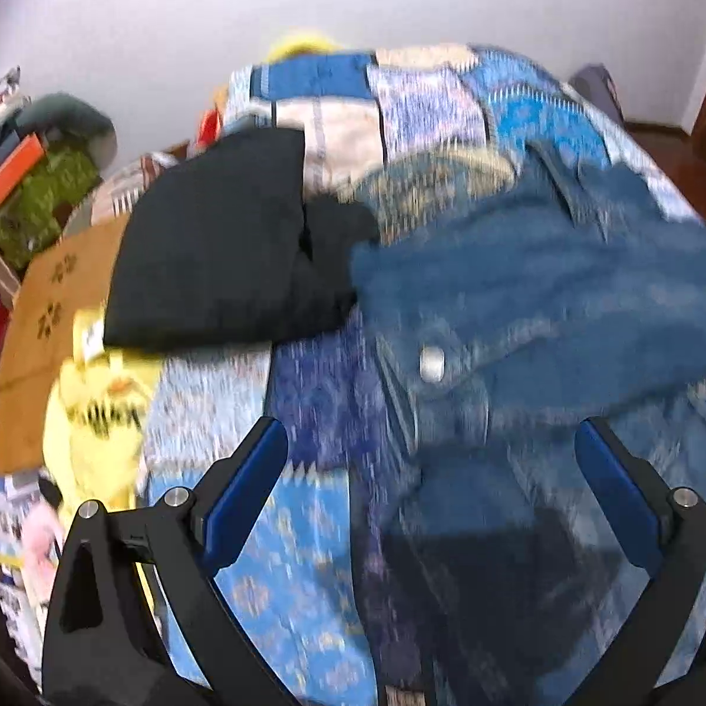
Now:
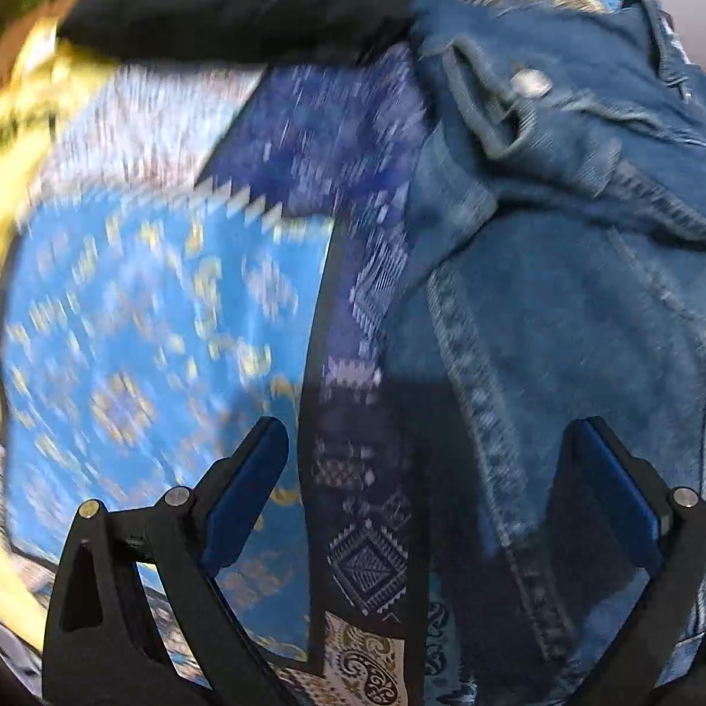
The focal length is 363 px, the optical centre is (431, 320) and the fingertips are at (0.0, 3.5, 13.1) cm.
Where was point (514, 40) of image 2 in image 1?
[427, 292]
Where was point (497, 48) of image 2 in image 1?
[406, 333]
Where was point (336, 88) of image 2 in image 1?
[324, 359]
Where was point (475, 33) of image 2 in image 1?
[397, 302]
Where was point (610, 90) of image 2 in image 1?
[500, 317]
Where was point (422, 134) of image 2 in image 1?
[380, 408]
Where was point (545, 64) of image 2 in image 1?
[441, 334]
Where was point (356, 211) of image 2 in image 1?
[358, 469]
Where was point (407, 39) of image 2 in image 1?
[359, 305]
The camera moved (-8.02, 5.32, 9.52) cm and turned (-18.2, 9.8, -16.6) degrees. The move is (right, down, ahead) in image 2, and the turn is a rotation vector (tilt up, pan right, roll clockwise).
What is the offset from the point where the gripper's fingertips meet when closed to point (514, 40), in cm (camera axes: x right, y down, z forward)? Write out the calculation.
Match in image 1: (427, 292)
Lens distortion: too large to triangulate
Estimated depth ≈ 17.3 cm
Right of the camera ≈ 5.2 cm
Down from the camera ≈ -17.6 cm
From the fingertips = (right, down, depth) - fingertips = (5.2, -17.6, 17.3) - (0.0, 3.5, 13.1) = (5.2, -21.1, 4.2) cm
Between the fingers? no
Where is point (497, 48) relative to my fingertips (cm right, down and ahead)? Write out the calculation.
Match in image 1: (406, 333)
Lens distortion: too large to triangulate
Estimated depth ≈ 15.8 cm
Right of the camera ≈ 3.7 cm
Down from the camera ≈ -15.2 cm
From the fingertips = (right, down, depth) - fingertips = (3.7, -15.2, 15.8) - (0.0, 3.5, 13.1) = (3.7, -18.7, 2.7) cm
Between the fingers? no
